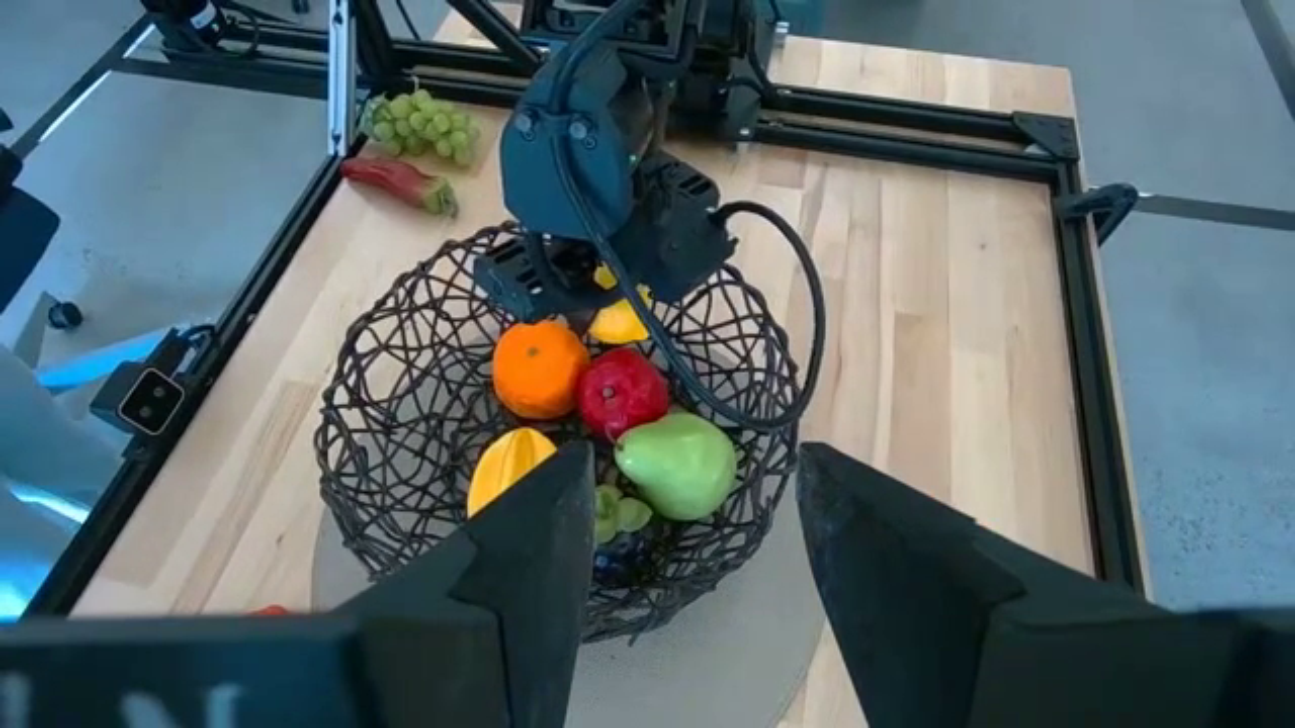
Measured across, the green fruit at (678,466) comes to 75 mm.
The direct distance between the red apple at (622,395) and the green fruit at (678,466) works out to 74 mm.
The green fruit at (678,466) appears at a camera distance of 429 mm.
